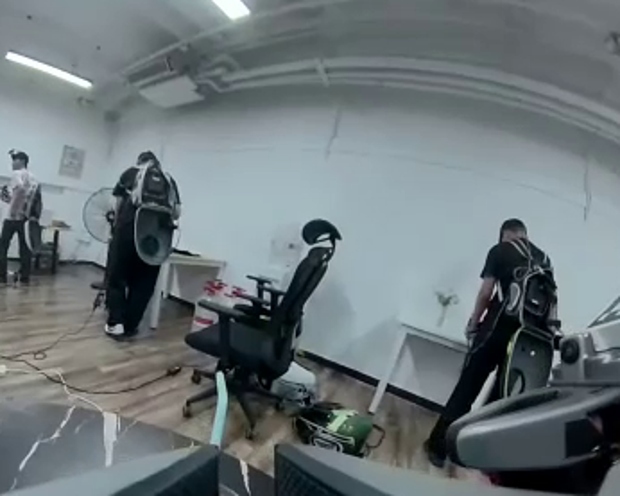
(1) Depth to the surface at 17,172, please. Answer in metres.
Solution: The depth is 2.21 metres.
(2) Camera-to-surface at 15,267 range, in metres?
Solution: Somewhere near 2.68 metres.
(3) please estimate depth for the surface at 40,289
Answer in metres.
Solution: 2.28 metres.
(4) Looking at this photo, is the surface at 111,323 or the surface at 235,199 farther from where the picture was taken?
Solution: The surface at 235,199.
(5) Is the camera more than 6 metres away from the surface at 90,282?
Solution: no
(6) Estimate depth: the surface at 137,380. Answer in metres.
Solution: I'd say 1.35 metres.
